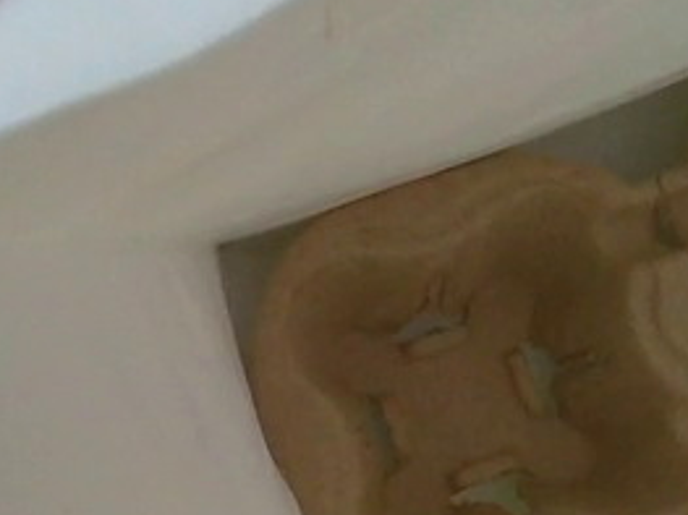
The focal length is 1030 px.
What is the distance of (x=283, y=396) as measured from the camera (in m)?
0.234

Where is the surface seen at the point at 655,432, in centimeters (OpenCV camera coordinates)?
(7.4, 4.3, 25.7)

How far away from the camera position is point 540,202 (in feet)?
0.839

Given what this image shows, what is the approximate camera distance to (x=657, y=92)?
27.9 centimetres

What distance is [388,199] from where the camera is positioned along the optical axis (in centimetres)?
24.9

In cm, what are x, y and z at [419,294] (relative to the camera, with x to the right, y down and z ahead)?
(1.9, 1.0, 26.7)

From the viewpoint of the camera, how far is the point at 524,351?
0.928ft

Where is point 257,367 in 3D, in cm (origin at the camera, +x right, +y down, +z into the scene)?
(-2.0, 2.5, 23.6)

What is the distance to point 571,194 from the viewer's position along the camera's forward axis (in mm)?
256

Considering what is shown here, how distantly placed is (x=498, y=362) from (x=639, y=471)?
4.6cm

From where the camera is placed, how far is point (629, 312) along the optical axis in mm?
254

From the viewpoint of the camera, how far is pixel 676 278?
25.4cm

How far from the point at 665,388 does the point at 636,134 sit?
2.65 inches

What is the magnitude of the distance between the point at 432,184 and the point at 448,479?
0.264 ft

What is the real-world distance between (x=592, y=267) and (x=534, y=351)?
0.099 feet

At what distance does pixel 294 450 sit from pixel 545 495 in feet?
0.243

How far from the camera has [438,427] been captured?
280 millimetres
